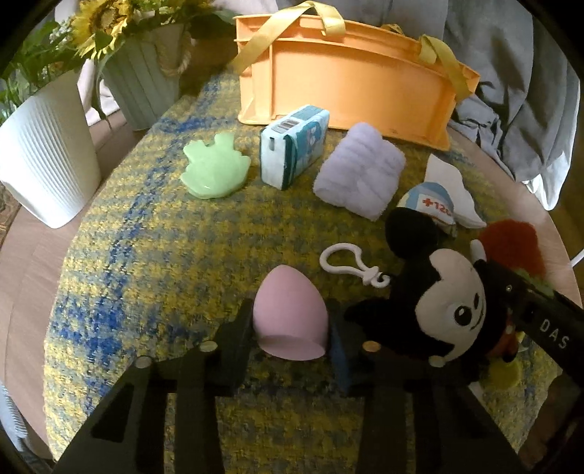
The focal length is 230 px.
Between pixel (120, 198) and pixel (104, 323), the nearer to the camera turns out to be pixel (104, 323).
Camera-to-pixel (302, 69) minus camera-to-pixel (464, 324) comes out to 105 mm.
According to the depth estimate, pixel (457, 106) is 301 mm from the camera.
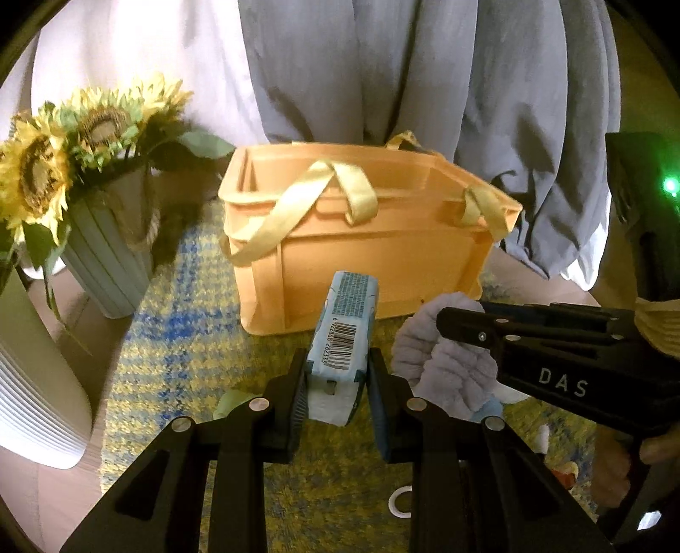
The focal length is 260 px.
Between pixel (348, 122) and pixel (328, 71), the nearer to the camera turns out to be pixel (328, 71).
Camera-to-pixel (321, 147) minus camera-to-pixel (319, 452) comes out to 147 mm.
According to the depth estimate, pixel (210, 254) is 329 mm from the camera.
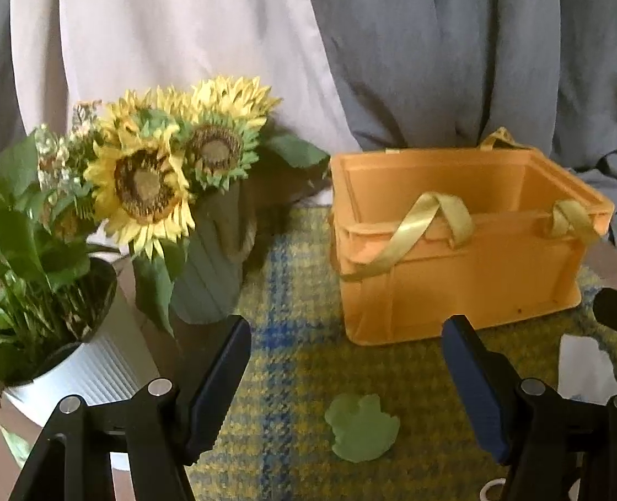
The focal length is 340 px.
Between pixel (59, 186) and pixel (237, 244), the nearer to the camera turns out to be pixel (59, 186).
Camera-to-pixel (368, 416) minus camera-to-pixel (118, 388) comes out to 36 mm.
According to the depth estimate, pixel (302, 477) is 223 mm from the camera.
